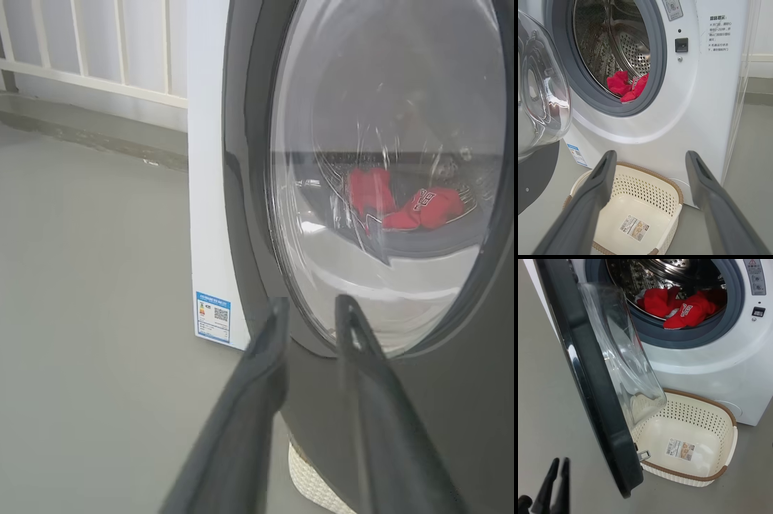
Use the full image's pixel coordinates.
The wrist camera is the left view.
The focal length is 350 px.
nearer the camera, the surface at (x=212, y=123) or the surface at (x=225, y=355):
the surface at (x=212, y=123)
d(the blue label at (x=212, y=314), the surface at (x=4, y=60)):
157.7 centimetres
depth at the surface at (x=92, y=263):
93.2 centimetres
